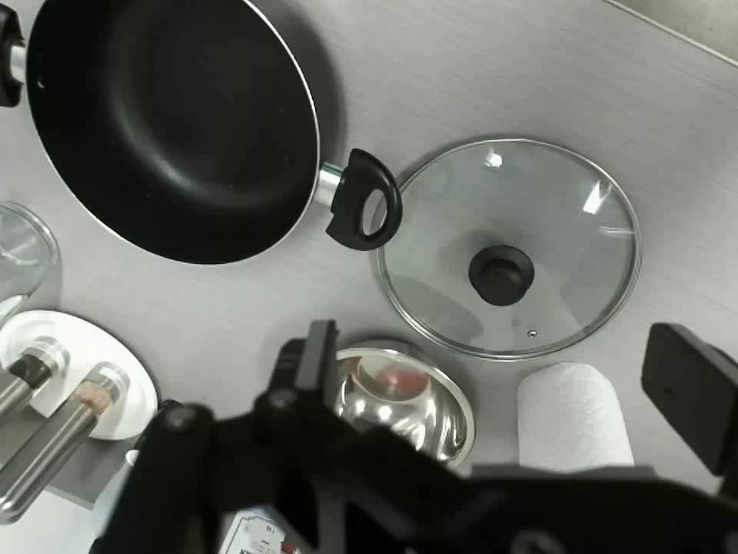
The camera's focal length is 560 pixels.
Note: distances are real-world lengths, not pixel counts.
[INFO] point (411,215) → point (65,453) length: 53.1cm.
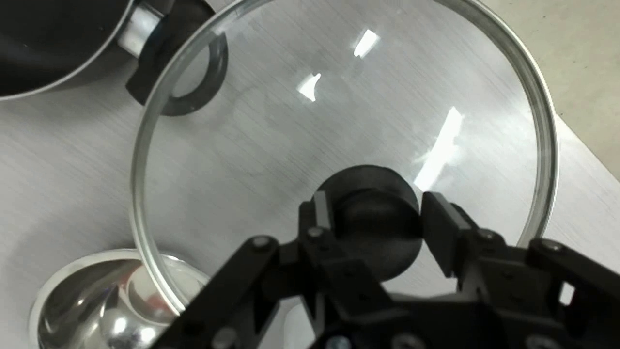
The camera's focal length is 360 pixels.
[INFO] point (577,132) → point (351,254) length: 37.3cm.
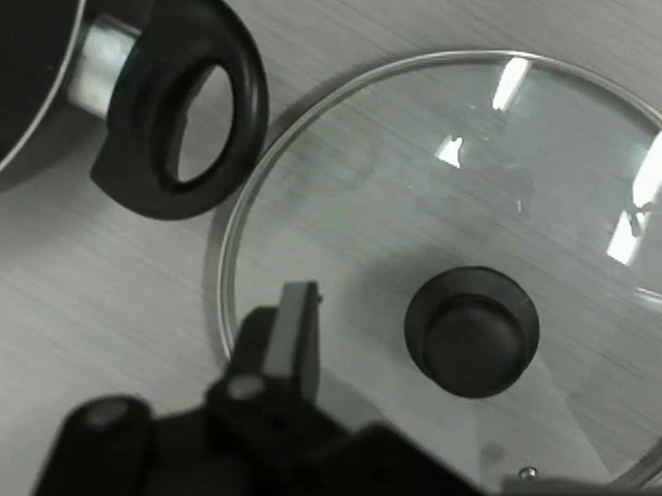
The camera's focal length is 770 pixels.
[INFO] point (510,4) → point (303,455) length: 28.5cm.
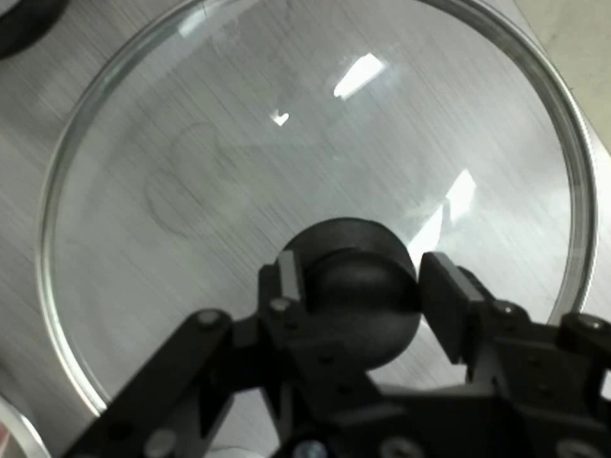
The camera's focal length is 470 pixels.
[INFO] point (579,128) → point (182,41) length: 20.1cm.
